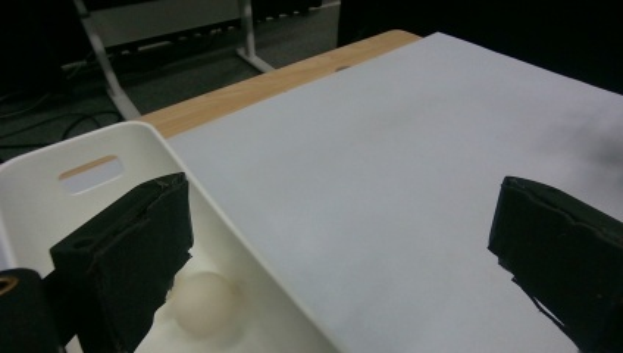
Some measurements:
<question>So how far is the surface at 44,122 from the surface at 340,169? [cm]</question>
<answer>~169.4 cm.</answer>
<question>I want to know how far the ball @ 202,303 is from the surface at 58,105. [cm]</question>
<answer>~182.8 cm.</answer>
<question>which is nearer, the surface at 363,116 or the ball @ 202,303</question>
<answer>The ball @ 202,303.</answer>
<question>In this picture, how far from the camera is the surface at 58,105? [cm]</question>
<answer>~155.6 cm.</answer>
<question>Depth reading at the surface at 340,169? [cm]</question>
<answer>~34.5 cm.</answer>
